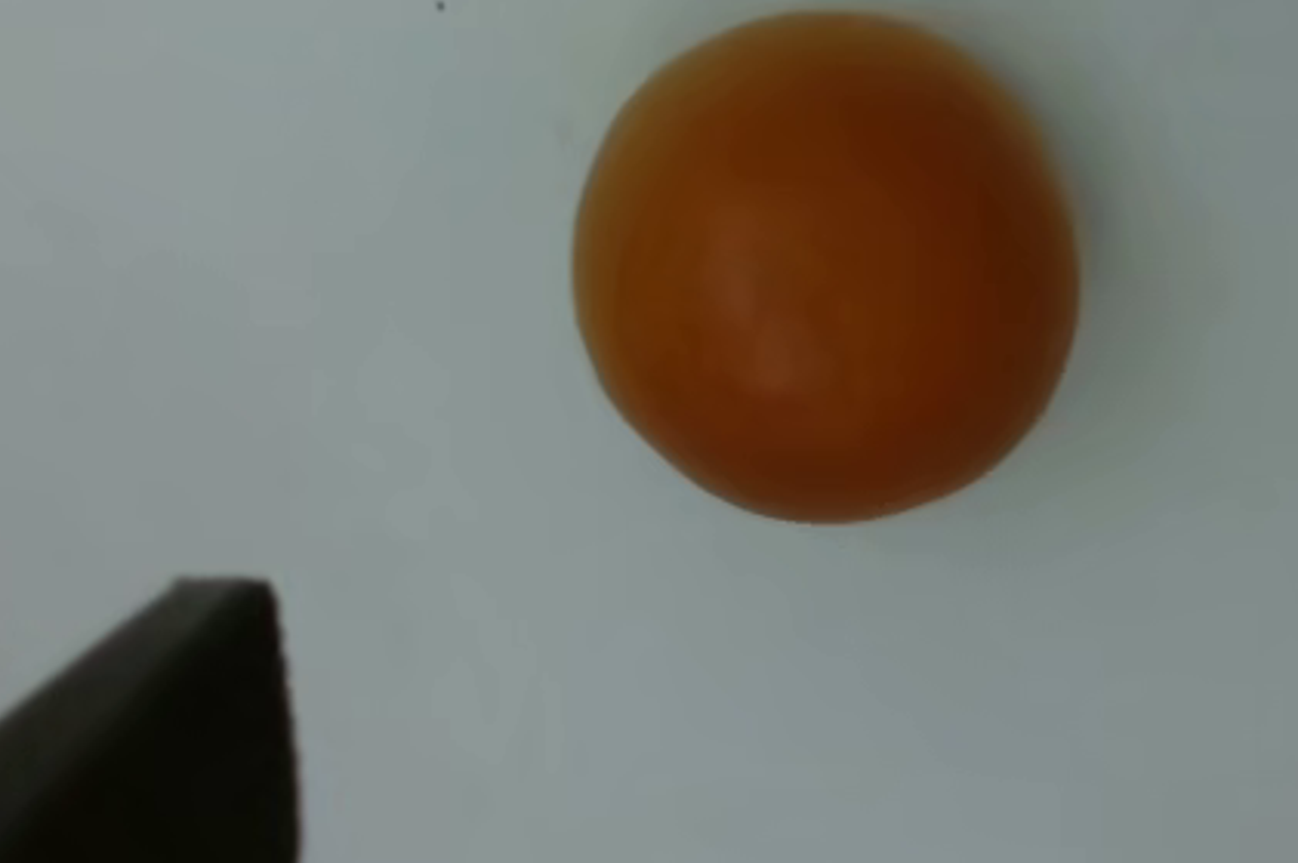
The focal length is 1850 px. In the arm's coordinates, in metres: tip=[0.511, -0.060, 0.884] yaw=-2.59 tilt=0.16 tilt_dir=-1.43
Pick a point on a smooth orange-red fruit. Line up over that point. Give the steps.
Smooth orange-red fruit: at (827, 263)
Going straight down, the gripper lands at: (820, 226)
Gap right in the image ≈ 0.000 m
Gap up in the image ≈ -0.005 m
Image right, in the arm's axes = (cos(yaw), sin(yaw)) = (cos(-2.59), sin(-2.59)) = (-0.852, -0.524)
Image up, in the arm's axes = (-sin(yaw), cos(yaw)) = (0.524, -0.852)
Move = gap right × image right + gap up × image up = 0.000 × (-0.852, -0.524) + (-0.005) × (0.524, -0.852) = (-0.003, 0.004) m
Goal = tip + move = (0.511, -0.060) + (-0.003, 0.004) = (0.508, -0.056) m
Distance to move = √((-0.003)² + 0.004²) = 0.005 m
Lined up before the move (within 0.02 m)? 0.005 < 0.02, so yes
